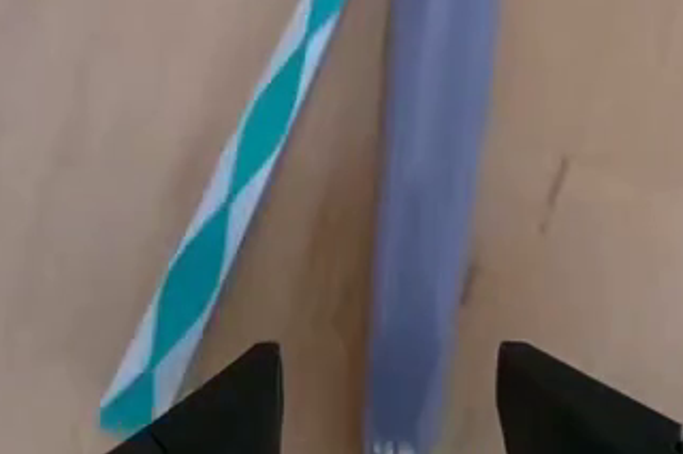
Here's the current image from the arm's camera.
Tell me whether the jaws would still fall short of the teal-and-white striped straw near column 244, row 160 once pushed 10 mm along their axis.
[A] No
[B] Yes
B
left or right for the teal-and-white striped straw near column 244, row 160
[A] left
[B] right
A
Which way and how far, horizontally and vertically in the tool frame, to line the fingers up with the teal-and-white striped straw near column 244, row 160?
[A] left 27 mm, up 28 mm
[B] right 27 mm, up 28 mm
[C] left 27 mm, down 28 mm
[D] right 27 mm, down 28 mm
A
